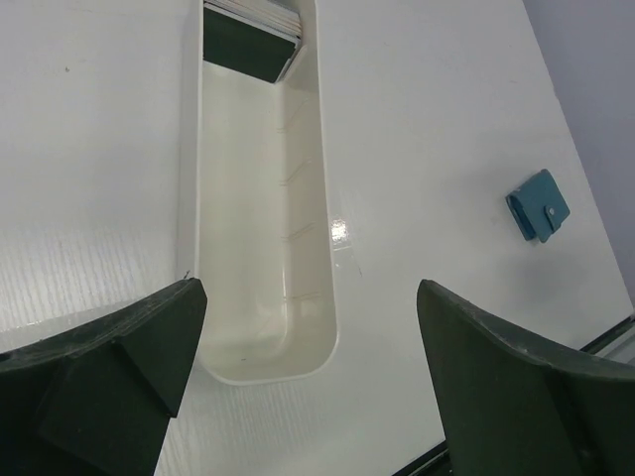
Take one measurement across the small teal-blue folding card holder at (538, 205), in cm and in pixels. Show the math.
True span: about 8.7 cm
Edge pixels: (525, 181), (552, 234)
Span in the image = sqrt((552 - 525)^2 + (234 - 181)^2) = 59 px
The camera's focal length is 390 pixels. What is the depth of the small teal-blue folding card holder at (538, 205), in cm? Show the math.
Distance from the camera = focal length * true span / span in the image = 390 * 8.7 / 59 = 57.5 cm
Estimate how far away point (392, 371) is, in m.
0.387
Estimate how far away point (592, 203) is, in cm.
65.7
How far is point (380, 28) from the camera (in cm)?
49.4
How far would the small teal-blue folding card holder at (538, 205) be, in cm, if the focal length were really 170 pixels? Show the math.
Distance from the camera = focal length * true span / span in the image = 170 * 8.7 / 59 = 25.1 cm
